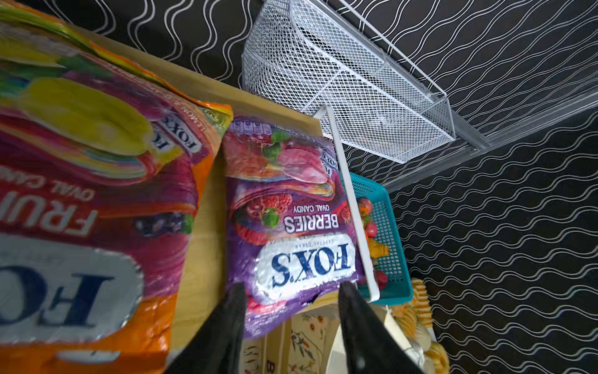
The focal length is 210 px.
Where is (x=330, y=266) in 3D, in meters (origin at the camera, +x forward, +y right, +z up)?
(0.169, 0.030, -0.068)

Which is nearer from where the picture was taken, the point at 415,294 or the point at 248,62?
the point at 248,62

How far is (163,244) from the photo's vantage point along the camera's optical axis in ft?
0.355

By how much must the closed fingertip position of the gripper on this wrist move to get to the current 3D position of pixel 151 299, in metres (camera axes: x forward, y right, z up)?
(0.006, -0.068, -0.005)

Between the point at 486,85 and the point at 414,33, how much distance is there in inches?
11.11

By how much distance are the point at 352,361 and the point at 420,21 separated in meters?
0.449

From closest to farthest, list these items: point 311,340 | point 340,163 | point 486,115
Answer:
point 340,163, point 311,340, point 486,115

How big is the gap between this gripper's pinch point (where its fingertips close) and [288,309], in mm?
70

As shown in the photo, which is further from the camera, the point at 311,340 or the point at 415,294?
the point at 415,294

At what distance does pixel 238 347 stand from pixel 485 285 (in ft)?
2.939

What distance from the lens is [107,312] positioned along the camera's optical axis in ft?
0.298

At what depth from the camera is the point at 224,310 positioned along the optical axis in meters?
0.081

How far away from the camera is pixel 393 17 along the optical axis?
33.8 centimetres

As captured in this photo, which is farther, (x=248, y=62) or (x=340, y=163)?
(x=248, y=62)

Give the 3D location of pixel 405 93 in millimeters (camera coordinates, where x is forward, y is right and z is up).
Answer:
(416, 223, 152)

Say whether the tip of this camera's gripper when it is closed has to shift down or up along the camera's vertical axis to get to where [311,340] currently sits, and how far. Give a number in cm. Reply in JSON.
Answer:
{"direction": "down", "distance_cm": 16.2}

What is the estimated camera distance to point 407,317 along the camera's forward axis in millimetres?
672

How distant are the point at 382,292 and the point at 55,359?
708mm

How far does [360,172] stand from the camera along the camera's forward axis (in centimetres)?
83.5

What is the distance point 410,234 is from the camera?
0.884 metres

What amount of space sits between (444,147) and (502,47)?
1.222ft

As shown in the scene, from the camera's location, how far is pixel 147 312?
0.325 ft

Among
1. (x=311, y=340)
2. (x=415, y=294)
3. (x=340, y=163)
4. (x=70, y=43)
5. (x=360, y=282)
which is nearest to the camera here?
(x=70, y=43)

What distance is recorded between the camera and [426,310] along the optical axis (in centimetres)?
74.6

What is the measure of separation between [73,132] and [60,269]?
0.056 m

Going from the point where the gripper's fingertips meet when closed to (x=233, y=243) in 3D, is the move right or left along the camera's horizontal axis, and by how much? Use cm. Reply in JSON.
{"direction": "left", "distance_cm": 4.0}

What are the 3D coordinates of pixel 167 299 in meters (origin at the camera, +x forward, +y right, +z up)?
(0.105, -0.064, -0.058)
